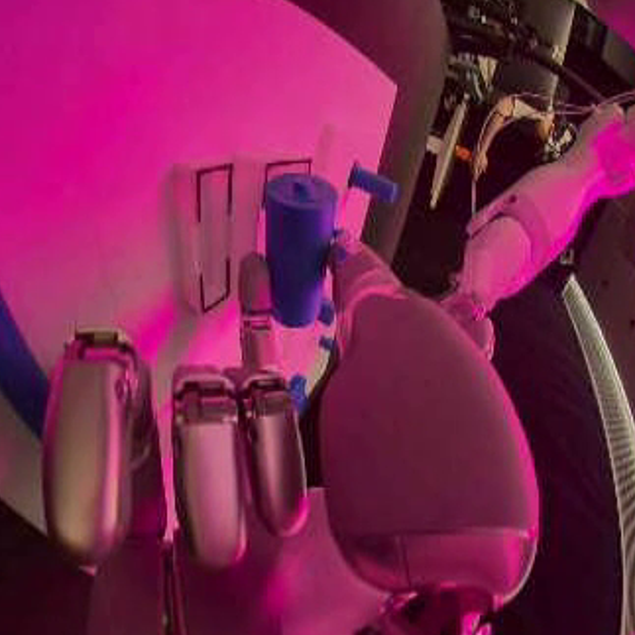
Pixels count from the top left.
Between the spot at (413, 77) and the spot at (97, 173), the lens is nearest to the spot at (97, 173).
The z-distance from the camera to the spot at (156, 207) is 0.09 m.
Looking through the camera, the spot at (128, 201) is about 0.08 m away.
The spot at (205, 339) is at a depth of 0.14 m.
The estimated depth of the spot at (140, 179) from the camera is 0.08 m.
